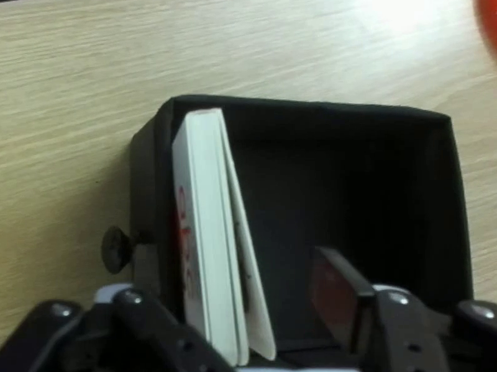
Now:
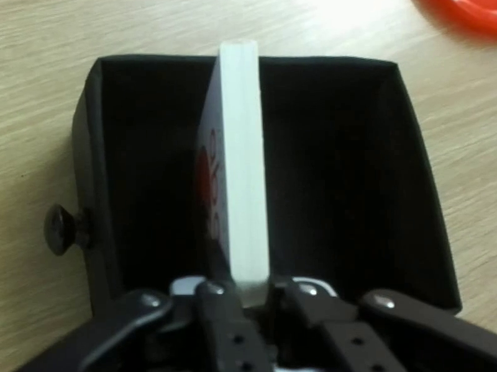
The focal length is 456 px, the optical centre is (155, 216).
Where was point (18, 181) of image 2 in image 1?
[93, 187]
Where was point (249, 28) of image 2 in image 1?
[321, 53]
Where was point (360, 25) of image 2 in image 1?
[428, 59]
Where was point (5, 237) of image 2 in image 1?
[77, 239]
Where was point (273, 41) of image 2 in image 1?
[341, 70]
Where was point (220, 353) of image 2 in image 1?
on the gripper
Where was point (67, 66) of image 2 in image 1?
[146, 78]
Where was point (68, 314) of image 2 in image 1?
hidden
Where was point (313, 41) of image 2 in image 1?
[380, 72]
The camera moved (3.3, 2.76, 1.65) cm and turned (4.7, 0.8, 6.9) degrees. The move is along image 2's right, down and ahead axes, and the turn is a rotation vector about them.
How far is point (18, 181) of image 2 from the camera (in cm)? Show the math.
In image 1: (93, 187)
Lens distortion: small
Corrected for the turn = (93, 187) rotated by (-4.7, -0.8, -6.9) degrees = (86, 232)
Parallax in x = 86 - 18 = 68 px
Pixels from centre = 86 - 155 = -69 px
Depth = (focal length * move right - pixels from centre * move ahead) / parallax = (456 * 3.3 - (-69) * 1.65) / 68 = (1504.8 - (-113.85)) / 68 = 1618.65 / 68 = 23.8 cm
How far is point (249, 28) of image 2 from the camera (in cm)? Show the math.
In image 1: (321, 53)
Lens distortion: small
Corrected for the turn = (321, 53) rotated by (-4.7, -0.8, -6.9) degrees = (292, 77)
Parallax in y = 77 - 28 = 49 px
Pixels from centre = 77 - 216 = -139 px
Depth = (focal length * move down - pixels from centre * move ahead) / parallax = (456 * 2.76 - (-139) * 1.65) / 49 = (1258.56 - (-229.35)) / 49 = 1487.91 / 49 = 30.4 cm
